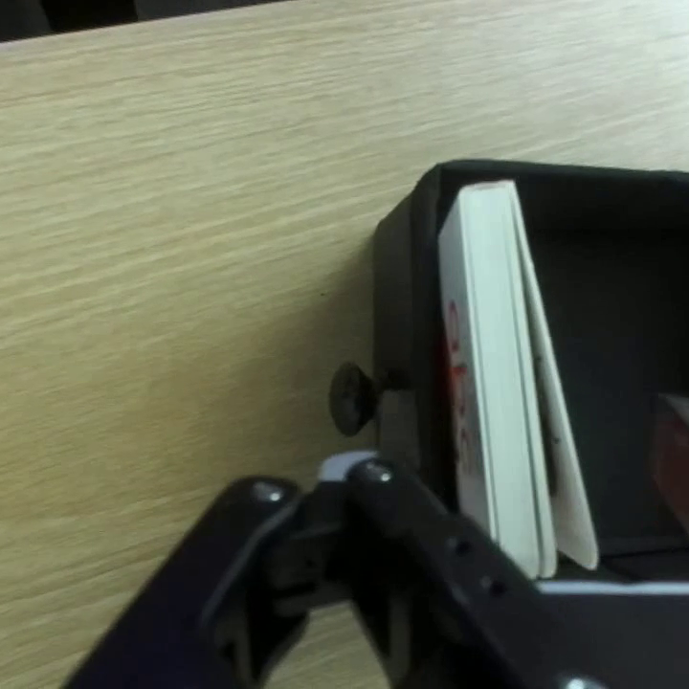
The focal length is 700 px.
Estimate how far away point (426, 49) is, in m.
0.278
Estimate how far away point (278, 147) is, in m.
0.259
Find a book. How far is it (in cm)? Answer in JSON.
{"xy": [522, 494], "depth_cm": 15.8}
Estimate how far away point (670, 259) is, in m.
0.292
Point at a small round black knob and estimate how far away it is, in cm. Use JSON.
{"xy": [351, 390], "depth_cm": 21.9}
